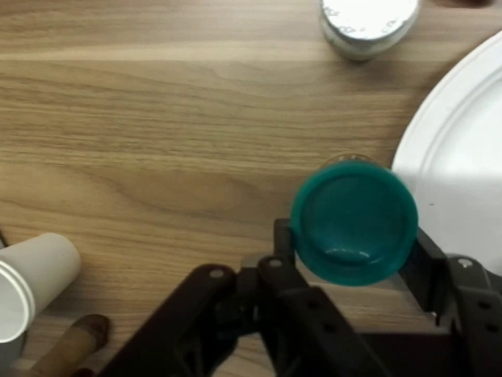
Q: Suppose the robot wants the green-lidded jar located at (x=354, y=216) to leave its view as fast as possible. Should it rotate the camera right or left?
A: left
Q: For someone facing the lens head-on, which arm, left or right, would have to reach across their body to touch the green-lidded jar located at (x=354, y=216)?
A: right
